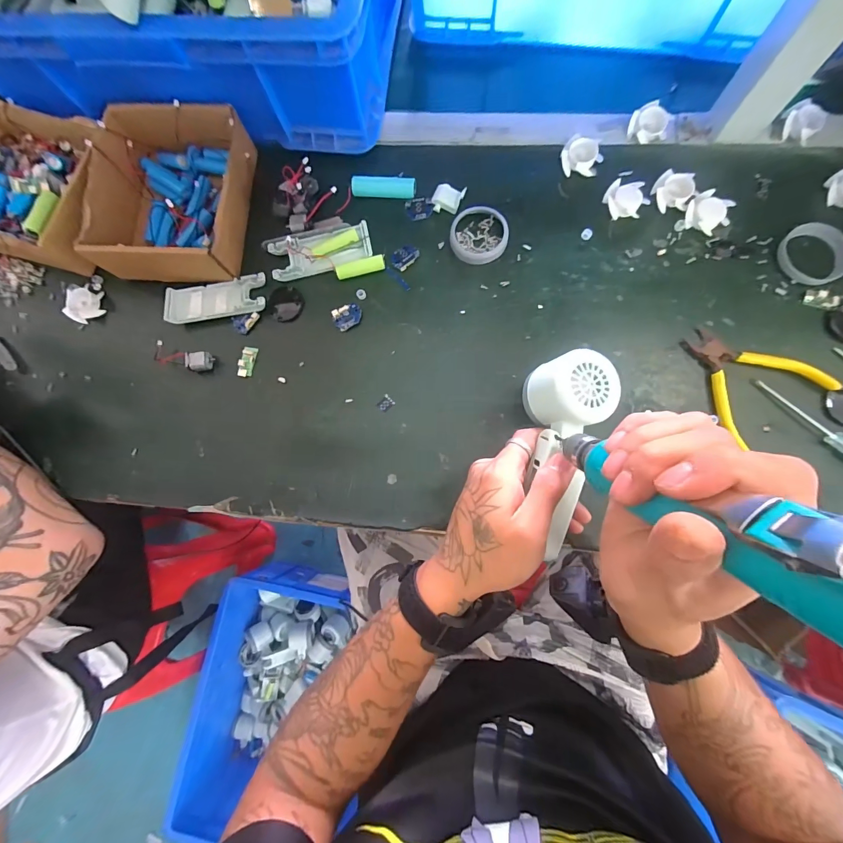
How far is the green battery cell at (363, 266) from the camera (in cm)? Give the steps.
Edge pixels: (335, 273), (384, 261)
Physical span ~ 5.2 cm
Span in the image = sqrt((384 - 335)**2 + (273 - 261)**2) = 50 px
Focal length ~ 380 px
Depth = focal length * physical span / span in the image = 380 * 5.2 / 50 = 39.5 cm
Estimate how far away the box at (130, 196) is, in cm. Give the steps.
Edge pixels: (83, 193), (252, 193)
Physical span ~ 17.4 cm
Span in the image = 252 - 83 = 169 px
Depth = focal length * physical span / span in the image = 380 * 17.4 / 169 = 39.1 cm
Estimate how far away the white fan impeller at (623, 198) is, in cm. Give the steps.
Edge pixels: (602, 202), (650, 202)
Physical span ~ 4.7 cm
Span in the image = 650 - 602 = 48 px
Depth = focal length * physical span / span in the image = 380 * 4.7 / 48 = 37.2 cm
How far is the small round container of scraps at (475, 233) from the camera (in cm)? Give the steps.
Edge pixels: (449, 235), (509, 235)
Physical span ~ 6.1 cm
Span in the image = 509 - 449 = 60 px
Depth = focal length * physical span / span in the image = 380 * 6.1 / 60 = 38.6 cm
